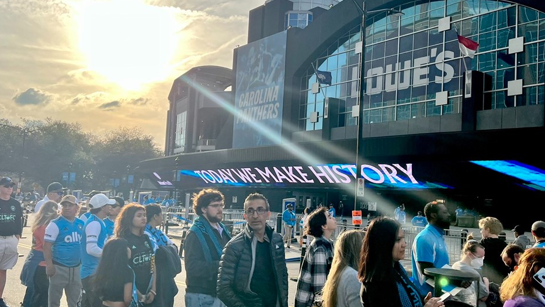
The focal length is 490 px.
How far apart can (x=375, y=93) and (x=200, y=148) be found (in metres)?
31.3

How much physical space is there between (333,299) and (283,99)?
3363cm

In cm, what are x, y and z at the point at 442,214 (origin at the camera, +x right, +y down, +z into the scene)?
(189, 68, 541)

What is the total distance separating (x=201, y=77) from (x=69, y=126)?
80.8 ft

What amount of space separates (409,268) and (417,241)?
9.81 m

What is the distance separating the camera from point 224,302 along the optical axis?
416cm

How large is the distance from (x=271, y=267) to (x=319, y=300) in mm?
502

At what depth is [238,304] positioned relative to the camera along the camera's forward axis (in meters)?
4.05

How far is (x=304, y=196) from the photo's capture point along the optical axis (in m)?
39.8

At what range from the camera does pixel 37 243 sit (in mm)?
7712

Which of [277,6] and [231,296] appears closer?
[231,296]

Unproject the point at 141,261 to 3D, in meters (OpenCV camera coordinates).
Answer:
(-1.37, 1.13, 5.18)

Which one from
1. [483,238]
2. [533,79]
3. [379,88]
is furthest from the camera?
[379,88]

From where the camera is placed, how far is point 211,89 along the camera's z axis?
65283mm

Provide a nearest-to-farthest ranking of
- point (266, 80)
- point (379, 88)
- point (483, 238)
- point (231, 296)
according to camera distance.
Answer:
point (231, 296), point (483, 238), point (379, 88), point (266, 80)

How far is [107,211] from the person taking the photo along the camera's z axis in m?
6.92

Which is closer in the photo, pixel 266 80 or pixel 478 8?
pixel 478 8

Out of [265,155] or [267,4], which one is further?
[267,4]

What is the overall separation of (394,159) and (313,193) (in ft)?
48.1

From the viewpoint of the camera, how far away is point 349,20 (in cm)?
3249

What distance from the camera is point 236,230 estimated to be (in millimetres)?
20175

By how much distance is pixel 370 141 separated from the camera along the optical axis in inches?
999

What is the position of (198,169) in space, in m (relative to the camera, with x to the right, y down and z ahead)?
(-6.26, 1.39, 41.77)
